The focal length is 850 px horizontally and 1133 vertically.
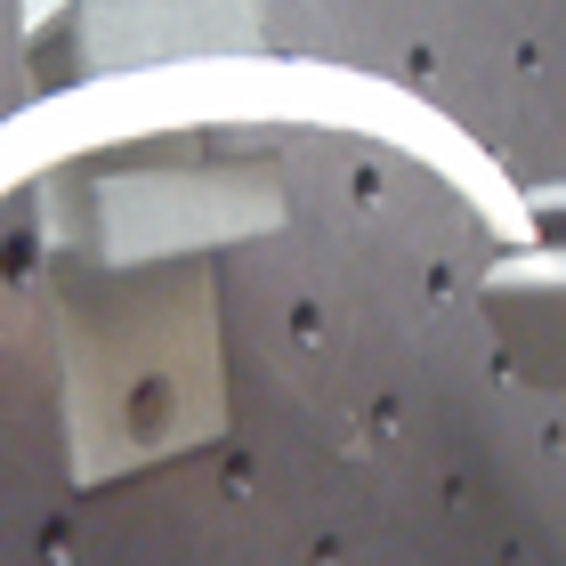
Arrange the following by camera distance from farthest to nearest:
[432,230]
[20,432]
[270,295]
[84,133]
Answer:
[432,230] > [270,295] > [20,432] > [84,133]

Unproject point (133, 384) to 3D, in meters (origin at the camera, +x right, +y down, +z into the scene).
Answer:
(-0.025, 0.013, 0.140)

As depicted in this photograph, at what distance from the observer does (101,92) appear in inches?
4.11

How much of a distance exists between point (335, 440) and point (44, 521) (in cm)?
5.9

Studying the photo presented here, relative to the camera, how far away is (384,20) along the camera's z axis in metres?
0.171

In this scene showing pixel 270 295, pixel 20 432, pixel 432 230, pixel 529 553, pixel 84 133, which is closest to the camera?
pixel 84 133

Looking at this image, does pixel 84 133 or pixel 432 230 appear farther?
pixel 432 230

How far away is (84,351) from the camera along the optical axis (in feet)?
0.441

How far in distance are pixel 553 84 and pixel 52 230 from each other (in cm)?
12.9

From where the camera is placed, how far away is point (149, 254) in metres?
0.113

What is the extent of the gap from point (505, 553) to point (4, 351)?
0.129 metres

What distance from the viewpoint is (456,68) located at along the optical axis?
7.20 inches

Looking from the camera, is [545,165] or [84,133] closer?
[84,133]

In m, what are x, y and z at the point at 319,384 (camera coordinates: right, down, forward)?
(0.007, 0.015, 0.164)

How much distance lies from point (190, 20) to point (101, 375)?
47mm

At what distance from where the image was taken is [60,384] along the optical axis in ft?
0.438

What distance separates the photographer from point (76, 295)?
13.4 cm

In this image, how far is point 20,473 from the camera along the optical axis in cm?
13.2

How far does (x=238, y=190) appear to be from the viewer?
0.399 ft

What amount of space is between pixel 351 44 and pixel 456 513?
8.1 cm

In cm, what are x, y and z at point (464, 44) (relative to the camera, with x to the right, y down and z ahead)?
(4.0, -4.0, 18.4)

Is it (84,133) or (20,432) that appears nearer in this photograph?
(84,133)

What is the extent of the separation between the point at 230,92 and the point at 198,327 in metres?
0.045
